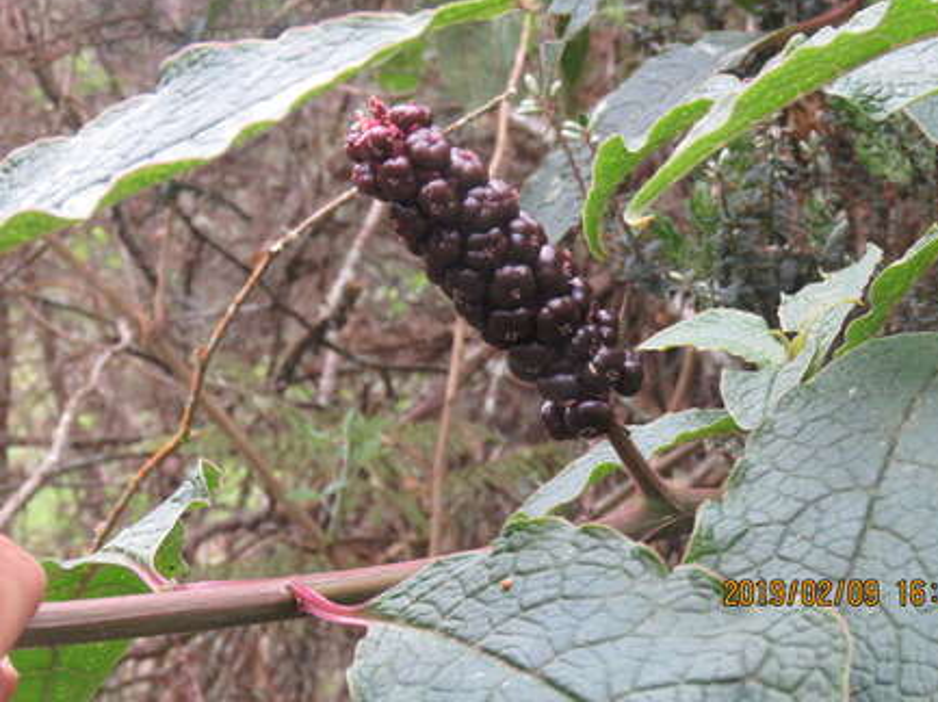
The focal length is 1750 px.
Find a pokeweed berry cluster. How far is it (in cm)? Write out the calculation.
Position in the image: (494, 267)
Endpoints: (369, 107), (611, 419)
Size in pixels = √((611 - 369)² + (419 - 107)²) = 395 px
True size ≈ 9.5 cm
Distance from the camera = focal length × true size / size in pixels = 1750 × 9.5 / 395 = 42.1 cm
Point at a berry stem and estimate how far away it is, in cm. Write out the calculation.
Position in the image: (642, 471)
Endpoints: (609, 425), (676, 514)
Size in pixels = √((676 - 609)² + (514 - 425)²) = 111 px
True size ≈ 2.7 cm
Distance from the camera = focal length × true size / size in pixels = 1750 × 2.7 / 111 = 42.6 cm
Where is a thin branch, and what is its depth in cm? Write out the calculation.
Position in the image: (200, 607)
Endpoints: (22, 633), (434, 560)
Size in pixels = √((434 - 22)² + (633 - 560)²) = 418 px
True size ≈ 9.6 cm
Distance from the camera = focal length × true size / size in pixels = 1750 × 9.6 / 418 = 40.2 cm
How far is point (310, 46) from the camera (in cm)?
42.9
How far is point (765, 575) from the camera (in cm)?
38.8
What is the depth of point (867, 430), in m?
0.41
